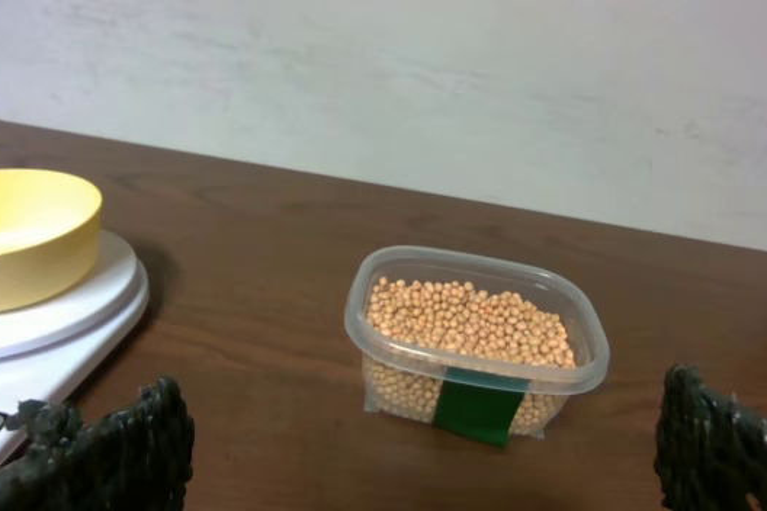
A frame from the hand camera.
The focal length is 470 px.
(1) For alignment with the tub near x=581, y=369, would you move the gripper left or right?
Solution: right
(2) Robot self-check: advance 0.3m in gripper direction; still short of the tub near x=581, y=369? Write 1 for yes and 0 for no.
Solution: 0
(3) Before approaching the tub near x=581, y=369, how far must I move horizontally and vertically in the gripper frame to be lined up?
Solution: 0.091m to the right, then 0.092m down
